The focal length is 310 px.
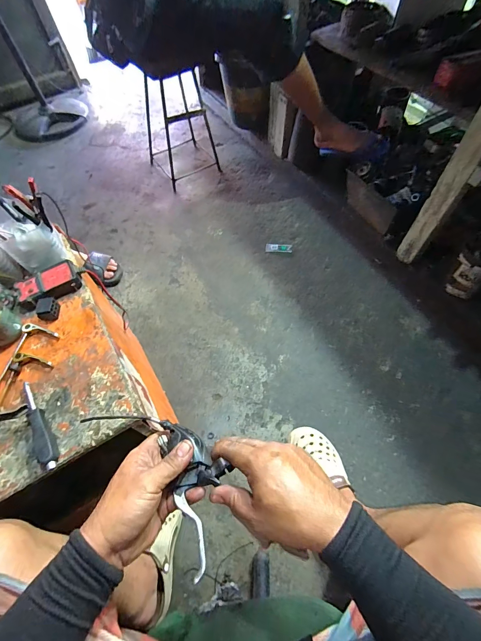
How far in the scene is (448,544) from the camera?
333mm

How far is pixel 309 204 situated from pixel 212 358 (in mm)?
834

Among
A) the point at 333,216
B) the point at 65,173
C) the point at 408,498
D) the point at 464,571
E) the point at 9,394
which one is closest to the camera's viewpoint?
the point at 464,571

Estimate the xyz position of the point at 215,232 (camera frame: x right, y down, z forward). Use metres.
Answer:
(-0.105, -0.371, 1.301)

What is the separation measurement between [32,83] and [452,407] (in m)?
2.442

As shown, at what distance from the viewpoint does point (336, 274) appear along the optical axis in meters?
1.177

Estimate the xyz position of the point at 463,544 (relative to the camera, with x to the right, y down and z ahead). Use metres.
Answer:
(0.231, 0.231, 0.321)

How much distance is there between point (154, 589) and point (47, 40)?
2.560 meters

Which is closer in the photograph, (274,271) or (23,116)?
(274,271)

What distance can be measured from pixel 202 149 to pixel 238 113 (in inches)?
9.41

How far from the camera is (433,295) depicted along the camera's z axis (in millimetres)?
1033

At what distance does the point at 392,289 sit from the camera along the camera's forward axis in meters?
1.110

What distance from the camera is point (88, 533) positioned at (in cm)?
31.1

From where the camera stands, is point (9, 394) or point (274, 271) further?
point (274, 271)

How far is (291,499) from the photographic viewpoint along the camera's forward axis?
0.301 m

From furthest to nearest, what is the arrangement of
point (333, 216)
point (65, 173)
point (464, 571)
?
1. point (65, 173)
2. point (333, 216)
3. point (464, 571)

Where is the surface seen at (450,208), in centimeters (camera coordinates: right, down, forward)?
(59.4, -31.6, 87.7)

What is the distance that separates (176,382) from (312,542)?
2.407 ft

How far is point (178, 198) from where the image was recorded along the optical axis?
1425 millimetres

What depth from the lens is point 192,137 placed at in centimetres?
160.2

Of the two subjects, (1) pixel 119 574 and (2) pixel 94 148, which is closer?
(1) pixel 119 574

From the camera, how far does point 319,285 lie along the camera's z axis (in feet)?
3.782

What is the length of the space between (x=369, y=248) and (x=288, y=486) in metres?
1.080
